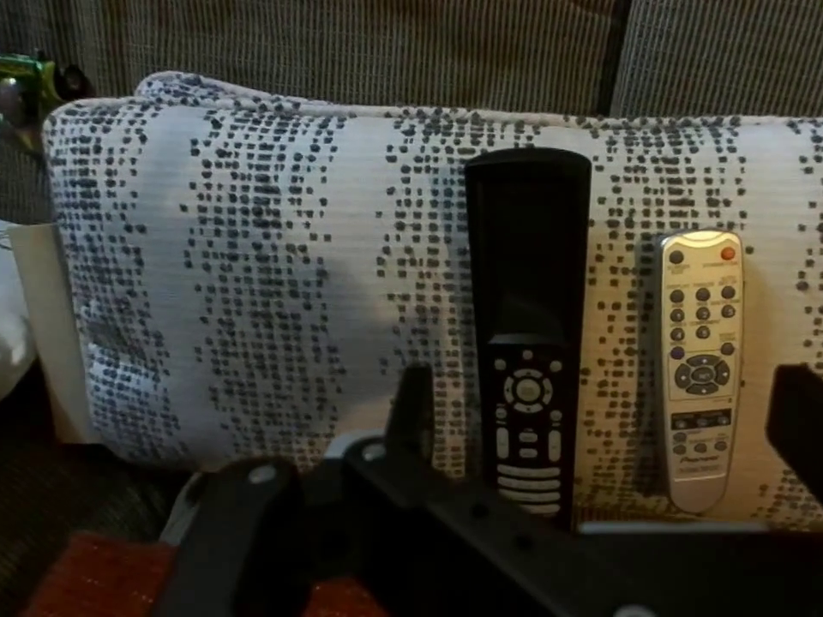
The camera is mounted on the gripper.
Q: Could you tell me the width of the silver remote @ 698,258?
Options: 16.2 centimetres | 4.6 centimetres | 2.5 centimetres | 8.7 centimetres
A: 4.6 centimetres
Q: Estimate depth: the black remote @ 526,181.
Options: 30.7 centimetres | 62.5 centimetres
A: 30.7 centimetres
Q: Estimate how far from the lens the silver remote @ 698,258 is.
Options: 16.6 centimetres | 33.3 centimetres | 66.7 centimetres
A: 33.3 centimetres
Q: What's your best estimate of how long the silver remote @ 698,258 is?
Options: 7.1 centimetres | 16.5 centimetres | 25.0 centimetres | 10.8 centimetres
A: 16.5 centimetres
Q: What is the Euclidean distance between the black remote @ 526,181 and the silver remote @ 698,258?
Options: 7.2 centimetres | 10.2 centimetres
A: 10.2 centimetres
